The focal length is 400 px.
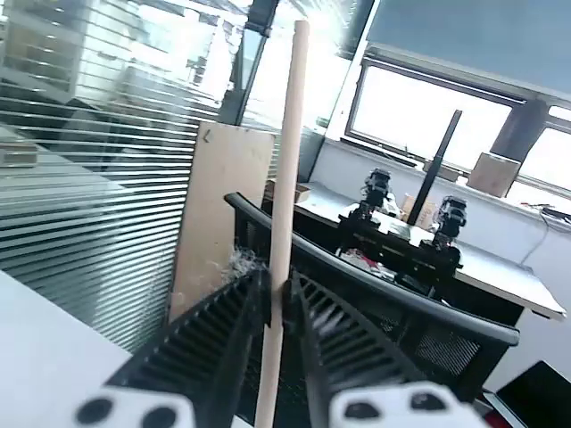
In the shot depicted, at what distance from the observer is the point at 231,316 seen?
0.354ft

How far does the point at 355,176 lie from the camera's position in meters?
2.147

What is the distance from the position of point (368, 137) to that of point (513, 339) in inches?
67.61

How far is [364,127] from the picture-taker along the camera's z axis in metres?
2.132

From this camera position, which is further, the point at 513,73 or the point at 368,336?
the point at 513,73

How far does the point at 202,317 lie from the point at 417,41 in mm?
2001

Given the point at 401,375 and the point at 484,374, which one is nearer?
the point at 401,375

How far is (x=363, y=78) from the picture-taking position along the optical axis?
2.079 metres

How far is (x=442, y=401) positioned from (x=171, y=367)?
5.6cm

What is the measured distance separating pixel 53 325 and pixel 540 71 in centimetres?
189.7

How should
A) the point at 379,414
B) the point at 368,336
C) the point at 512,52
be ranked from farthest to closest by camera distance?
the point at 512,52
the point at 368,336
the point at 379,414

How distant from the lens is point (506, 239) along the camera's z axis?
5.967 feet

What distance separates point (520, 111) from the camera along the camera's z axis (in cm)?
179.2

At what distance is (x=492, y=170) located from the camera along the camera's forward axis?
1799mm

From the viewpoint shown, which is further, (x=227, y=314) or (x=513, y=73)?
(x=513, y=73)

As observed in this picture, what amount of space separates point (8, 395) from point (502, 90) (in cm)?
202.1

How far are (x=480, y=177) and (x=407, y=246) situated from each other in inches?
31.75

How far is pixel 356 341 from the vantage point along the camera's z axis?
0.318 ft

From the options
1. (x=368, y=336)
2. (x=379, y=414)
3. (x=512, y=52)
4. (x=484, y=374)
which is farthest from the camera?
(x=512, y=52)

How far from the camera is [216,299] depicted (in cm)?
11.3

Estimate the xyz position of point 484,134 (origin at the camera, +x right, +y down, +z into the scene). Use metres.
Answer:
(0.898, -0.378, 1.908)

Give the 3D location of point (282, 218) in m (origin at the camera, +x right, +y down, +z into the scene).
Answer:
(-0.004, 0.001, 0.134)

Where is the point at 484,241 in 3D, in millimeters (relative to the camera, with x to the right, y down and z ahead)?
(877, 124, 1855)
